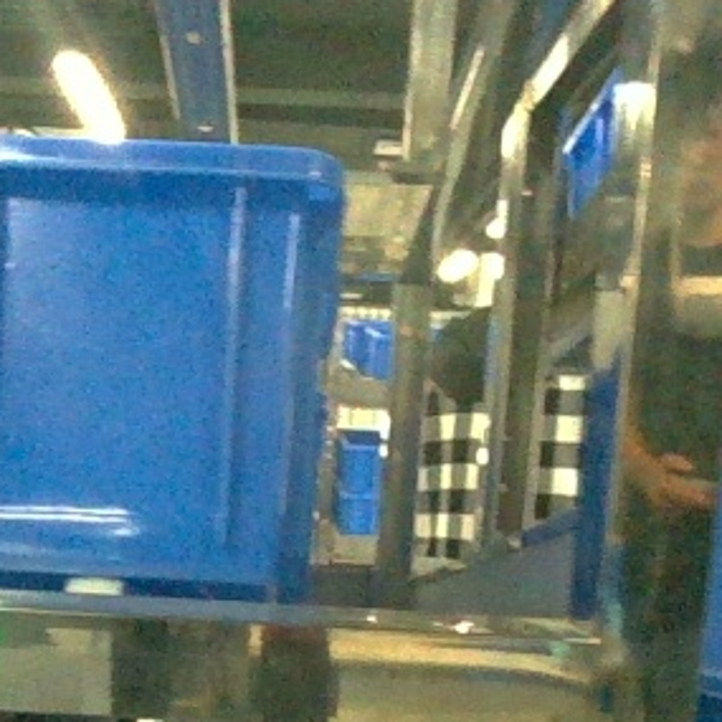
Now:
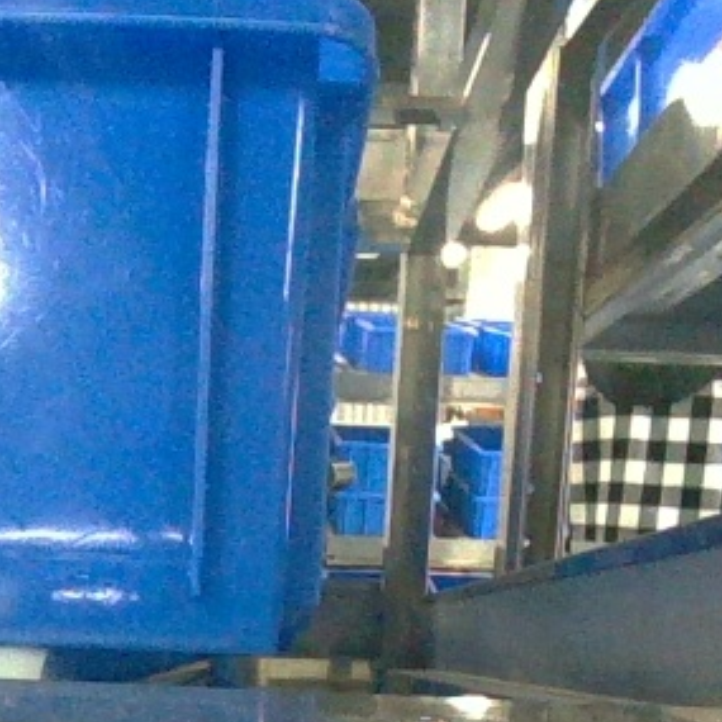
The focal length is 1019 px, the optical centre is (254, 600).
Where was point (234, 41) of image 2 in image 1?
[251, 183]
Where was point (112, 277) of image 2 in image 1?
[169, 335]
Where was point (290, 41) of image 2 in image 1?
[288, 183]
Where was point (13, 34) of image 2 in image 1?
[107, 176]
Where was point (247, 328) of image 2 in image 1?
[258, 370]
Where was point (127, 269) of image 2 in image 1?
[179, 330]
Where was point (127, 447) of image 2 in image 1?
[177, 448]
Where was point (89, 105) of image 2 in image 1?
[156, 221]
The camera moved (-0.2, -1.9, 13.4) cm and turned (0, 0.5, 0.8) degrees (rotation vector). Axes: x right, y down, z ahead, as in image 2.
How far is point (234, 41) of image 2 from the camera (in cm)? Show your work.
In image 1: (251, 183)
Lens distortion: small
Without the rotation = (251, 183) rotated by (0, -0.5, -0.8) degrees = (236, 183)
Parallax in y = 183 - 41 = 142 px
Pixels from centre = 183 - 600 = -417 px
Depth = (focal length · move down - pixels from centre · move ahead) / parallax = (1019 · (-1.9) - (-417) · 13.4) / 142 = (-1936.1 - (-5587.8)) / 142 = 3651.7 / 142 = 25.7 cm
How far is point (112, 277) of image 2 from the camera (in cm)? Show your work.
In image 1: (169, 335)
Lens distortion: small
Without the rotation = (169, 335) rotated by (0, -0.5, -0.8) degrees = (156, 336)
Parallax in y = 336 - 277 = 59 px
Pixels from centre = 336 - 600 = -264 px
Depth = (focal length · move down - pixels from centre · move ahead) / parallax = (1019 · (-1.9) - (-264) · 13.4) / 59 = (-1936.1 - (-3537.6)) / 59 = 1601.5 / 59 = 27.1 cm
